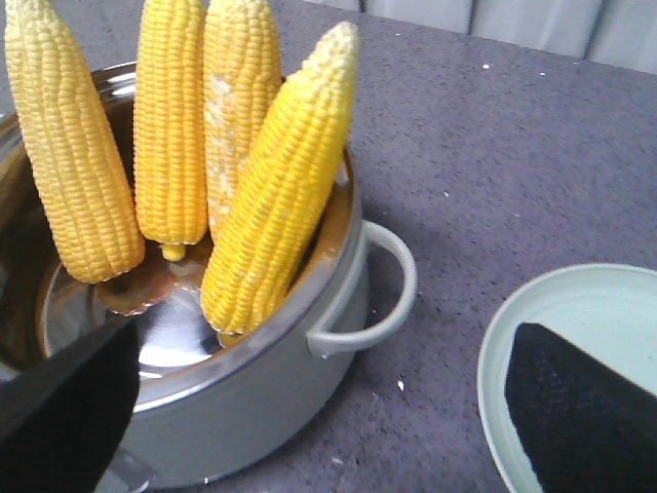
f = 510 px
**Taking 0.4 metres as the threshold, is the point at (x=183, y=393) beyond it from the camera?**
no

